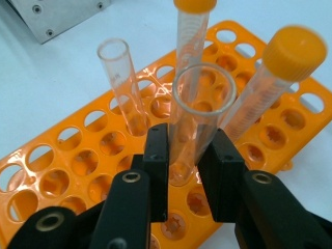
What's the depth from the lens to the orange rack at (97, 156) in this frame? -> 6.1 inches
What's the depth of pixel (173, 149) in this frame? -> 3.4 inches
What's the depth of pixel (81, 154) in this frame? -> 6.1 inches
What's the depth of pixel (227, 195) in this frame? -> 3.0 inches
